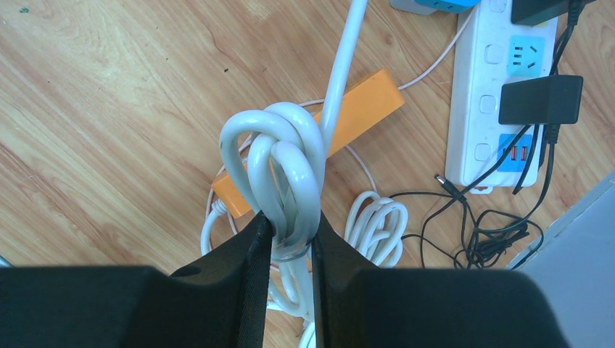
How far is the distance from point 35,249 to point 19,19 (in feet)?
0.600

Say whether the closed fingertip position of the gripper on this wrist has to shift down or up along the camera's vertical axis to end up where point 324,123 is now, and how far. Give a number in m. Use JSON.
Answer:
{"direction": "up", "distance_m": 0.040}

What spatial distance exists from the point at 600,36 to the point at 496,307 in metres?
0.418

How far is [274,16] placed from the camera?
262mm

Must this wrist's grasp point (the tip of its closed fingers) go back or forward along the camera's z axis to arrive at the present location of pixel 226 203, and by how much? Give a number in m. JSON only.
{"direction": "forward", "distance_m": 0.082}

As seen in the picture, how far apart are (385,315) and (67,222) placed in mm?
310

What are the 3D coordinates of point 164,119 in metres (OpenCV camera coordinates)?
(-0.117, -0.044, 0.260)

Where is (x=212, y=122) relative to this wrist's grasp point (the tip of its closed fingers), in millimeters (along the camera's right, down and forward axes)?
(-73, -62, 117)

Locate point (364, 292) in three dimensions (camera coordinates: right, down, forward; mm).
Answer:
(6, 13, 32)

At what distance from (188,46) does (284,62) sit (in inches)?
3.14

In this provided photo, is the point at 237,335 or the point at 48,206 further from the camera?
the point at 48,206

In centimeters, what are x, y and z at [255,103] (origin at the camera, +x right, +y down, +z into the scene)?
(-4.2, -6.0, 27.0)

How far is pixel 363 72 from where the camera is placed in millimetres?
280

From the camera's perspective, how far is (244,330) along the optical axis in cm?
7.6

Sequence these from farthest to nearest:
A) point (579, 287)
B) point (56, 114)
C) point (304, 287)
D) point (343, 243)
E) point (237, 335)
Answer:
point (579, 287) > point (56, 114) > point (304, 287) > point (343, 243) > point (237, 335)

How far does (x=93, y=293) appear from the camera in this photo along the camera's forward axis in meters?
0.033

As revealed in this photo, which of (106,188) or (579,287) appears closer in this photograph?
(106,188)

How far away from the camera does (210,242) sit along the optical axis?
27.5cm

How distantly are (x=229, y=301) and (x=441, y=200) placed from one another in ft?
0.942

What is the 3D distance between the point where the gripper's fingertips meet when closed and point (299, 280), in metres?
0.033

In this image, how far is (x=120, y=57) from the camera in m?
0.249

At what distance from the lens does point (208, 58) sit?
0.259 metres

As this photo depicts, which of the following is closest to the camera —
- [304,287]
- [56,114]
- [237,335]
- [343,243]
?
[237,335]

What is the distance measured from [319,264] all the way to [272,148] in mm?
48

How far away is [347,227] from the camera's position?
28.2 centimetres

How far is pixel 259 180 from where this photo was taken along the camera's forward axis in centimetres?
11.5
